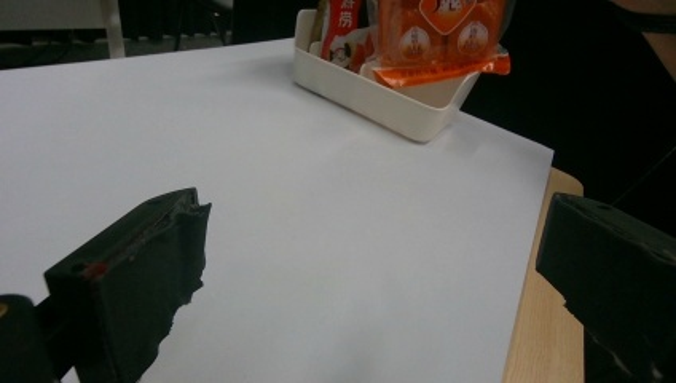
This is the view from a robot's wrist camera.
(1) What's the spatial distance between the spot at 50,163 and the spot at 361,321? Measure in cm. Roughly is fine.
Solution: Estimated: 25 cm.
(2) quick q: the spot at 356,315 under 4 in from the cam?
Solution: no
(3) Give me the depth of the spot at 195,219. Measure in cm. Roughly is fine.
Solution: The camera is 8 cm from the spot at 195,219.
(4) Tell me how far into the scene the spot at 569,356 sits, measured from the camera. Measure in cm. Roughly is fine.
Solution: 25 cm from the camera.
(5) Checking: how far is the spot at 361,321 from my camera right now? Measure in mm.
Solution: About 210 mm from the camera.
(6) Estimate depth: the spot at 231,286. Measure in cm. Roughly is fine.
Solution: The spot at 231,286 sits about 21 cm away.
